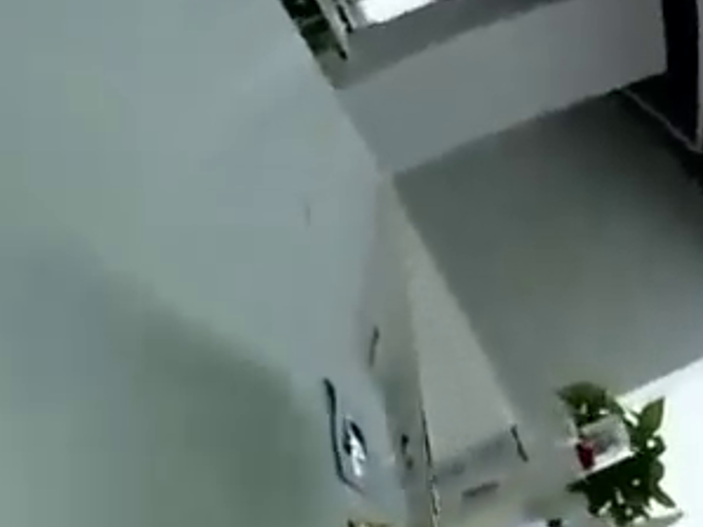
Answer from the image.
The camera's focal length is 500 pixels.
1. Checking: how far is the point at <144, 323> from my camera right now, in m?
~0.15 m
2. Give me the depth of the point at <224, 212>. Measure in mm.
~247 mm
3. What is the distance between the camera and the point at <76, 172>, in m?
~0.15 m
